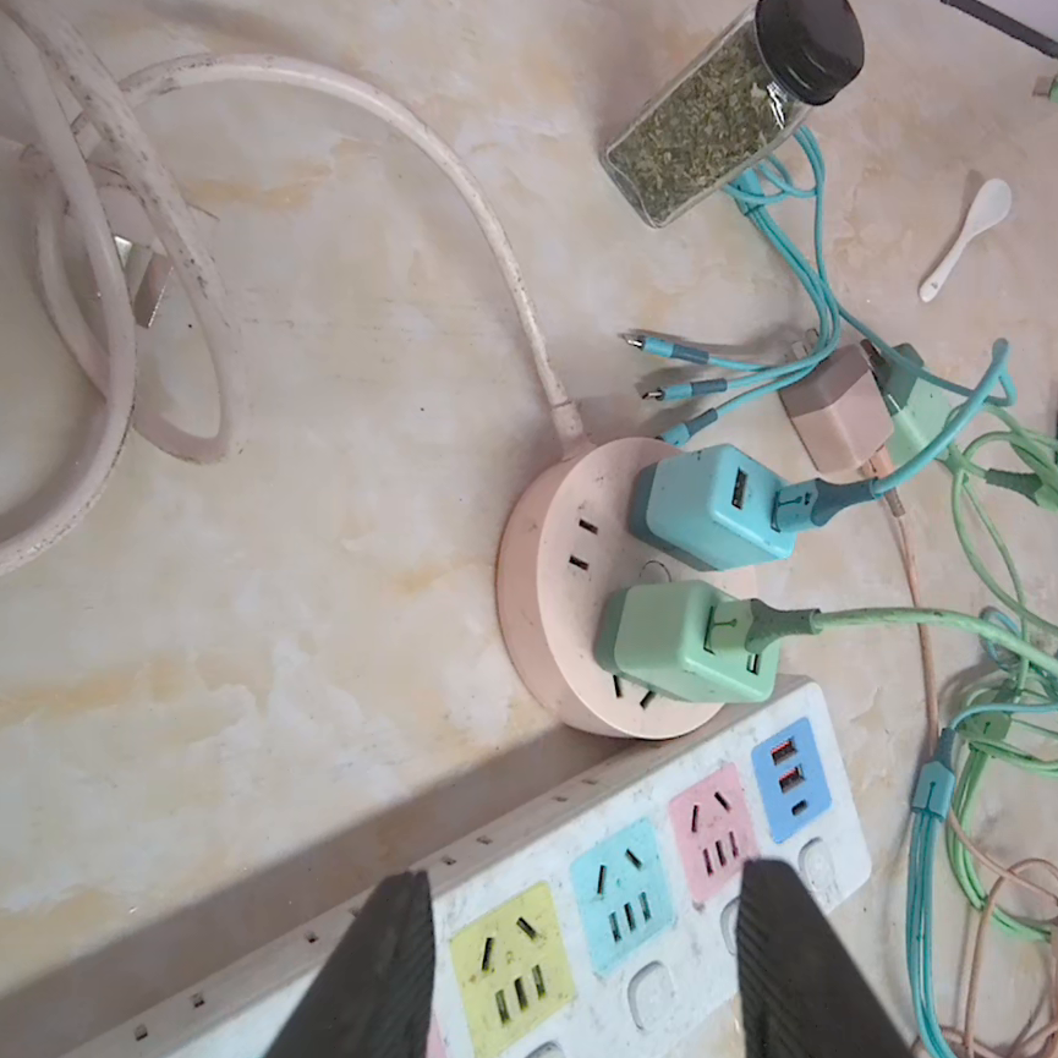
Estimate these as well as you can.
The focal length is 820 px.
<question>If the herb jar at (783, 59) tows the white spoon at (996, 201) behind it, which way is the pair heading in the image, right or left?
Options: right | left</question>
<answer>left</answer>
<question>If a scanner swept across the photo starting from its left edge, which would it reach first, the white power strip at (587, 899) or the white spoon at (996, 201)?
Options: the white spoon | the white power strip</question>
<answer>the white power strip</answer>
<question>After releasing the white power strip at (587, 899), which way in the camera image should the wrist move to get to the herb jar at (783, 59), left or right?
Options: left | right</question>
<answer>right</answer>
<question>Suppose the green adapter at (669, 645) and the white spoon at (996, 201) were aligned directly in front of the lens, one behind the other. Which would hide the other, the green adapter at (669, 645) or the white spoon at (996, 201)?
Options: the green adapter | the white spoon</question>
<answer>the green adapter</answer>
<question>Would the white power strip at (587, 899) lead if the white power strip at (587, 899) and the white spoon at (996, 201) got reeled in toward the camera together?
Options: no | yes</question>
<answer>yes</answer>
